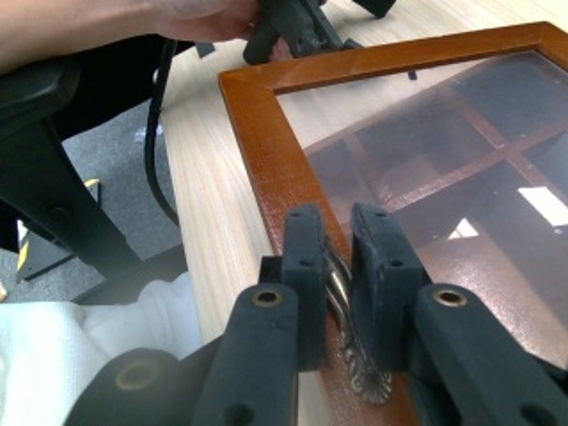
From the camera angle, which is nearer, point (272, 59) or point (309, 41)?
point (309, 41)

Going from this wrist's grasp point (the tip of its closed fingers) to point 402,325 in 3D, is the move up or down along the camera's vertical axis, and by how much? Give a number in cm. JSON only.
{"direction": "down", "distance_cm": 1.7}

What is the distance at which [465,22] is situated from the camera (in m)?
0.34

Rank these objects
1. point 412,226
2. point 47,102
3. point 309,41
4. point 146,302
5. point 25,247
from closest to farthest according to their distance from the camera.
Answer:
1. point 412,226
2. point 309,41
3. point 47,102
4. point 146,302
5. point 25,247

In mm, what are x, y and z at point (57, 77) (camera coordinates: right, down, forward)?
(-192, -116, 335)

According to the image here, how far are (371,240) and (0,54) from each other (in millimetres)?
382

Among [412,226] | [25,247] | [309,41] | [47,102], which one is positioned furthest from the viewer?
[25,247]

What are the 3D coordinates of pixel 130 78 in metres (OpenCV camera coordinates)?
(-0.521, -0.457, 1.332)

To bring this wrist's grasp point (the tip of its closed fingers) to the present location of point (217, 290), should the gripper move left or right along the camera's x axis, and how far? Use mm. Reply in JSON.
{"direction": "left", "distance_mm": 59}

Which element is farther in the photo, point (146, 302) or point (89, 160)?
point (89, 160)

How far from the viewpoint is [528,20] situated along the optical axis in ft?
1.02

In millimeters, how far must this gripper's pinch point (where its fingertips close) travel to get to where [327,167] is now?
88

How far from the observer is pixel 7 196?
1.365ft

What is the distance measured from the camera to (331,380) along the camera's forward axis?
94mm

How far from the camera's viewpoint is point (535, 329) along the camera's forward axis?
127mm

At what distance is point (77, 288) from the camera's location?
4.265 ft

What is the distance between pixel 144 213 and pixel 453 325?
1.43 m

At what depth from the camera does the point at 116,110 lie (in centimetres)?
143.7

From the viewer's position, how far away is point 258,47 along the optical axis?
14.69 inches

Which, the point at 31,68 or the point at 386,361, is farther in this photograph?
the point at 31,68

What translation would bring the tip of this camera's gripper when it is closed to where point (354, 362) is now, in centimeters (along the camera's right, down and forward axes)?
(0.3, 3.0, -1.8)

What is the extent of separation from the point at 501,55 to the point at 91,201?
0.44 metres

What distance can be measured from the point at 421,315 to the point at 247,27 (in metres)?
0.36

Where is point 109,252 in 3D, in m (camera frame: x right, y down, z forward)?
(-0.229, 0.053, 0.517)

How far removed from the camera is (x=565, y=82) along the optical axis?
8.76 inches

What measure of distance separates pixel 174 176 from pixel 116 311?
150 millimetres
